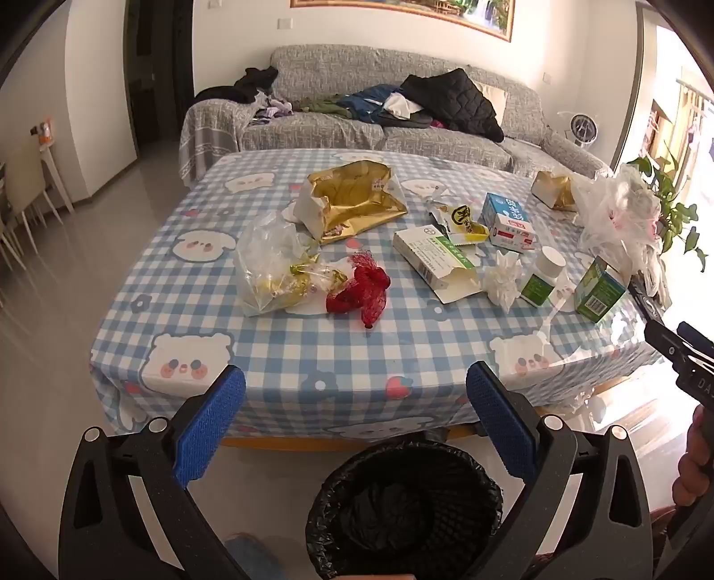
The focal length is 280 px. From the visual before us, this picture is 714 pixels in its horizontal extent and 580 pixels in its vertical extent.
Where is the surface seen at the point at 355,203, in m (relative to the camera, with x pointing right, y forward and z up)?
(0.002, 0.386, 0.130)

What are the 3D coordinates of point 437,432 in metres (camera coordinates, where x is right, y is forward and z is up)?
(0.149, 0.433, -0.250)

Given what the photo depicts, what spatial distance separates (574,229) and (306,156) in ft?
2.159

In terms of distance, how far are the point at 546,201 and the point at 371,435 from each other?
661 millimetres

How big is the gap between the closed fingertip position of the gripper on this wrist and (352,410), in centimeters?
12.3

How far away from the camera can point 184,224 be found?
14.28 inches

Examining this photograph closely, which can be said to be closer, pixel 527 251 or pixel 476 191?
pixel 527 251

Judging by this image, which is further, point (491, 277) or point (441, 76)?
point (441, 76)

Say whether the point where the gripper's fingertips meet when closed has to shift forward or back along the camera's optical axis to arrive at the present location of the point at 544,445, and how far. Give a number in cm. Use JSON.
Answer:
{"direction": "back", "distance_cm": 7.6}

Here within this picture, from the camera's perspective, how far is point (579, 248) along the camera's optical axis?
412 mm

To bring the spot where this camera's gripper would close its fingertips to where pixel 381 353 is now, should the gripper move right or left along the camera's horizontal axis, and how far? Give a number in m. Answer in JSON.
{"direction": "right", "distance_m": 0.024}

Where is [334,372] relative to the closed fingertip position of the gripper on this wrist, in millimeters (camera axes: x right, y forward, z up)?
(-17, 95, -32)

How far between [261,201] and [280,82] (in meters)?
1.419

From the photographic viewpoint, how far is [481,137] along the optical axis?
118.3 cm

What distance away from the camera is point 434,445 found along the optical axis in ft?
1.183

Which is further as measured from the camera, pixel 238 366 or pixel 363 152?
pixel 363 152

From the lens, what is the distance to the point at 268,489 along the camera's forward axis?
19.36 inches

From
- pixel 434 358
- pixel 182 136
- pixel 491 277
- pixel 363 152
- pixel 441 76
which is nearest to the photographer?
pixel 434 358

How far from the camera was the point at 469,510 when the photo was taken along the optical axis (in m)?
0.324

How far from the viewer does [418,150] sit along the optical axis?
105.7 centimetres

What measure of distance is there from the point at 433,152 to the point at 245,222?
100.6 cm

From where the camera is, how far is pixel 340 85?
128.9 cm

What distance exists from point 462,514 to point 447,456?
0.470ft

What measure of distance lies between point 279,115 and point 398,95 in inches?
24.33

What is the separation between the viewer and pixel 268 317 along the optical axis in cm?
25.9

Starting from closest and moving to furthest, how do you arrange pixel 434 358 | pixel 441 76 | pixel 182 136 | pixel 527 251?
1. pixel 434 358
2. pixel 527 251
3. pixel 182 136
4. pixel 441 76

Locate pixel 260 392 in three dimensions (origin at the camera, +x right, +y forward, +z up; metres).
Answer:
(-0.077, 0.207, -0.082)
